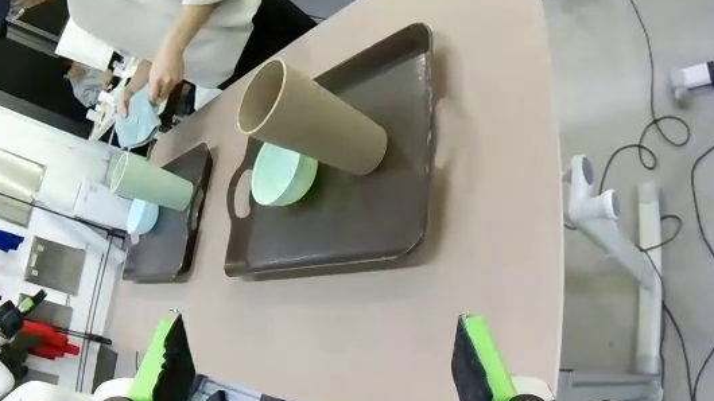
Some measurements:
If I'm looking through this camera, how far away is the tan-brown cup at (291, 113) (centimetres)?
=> It's about 47.0 cm away.
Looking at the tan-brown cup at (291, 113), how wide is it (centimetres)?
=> 7.0 cm, roughly.
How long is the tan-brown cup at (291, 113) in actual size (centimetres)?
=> 17.1 cm end to end.
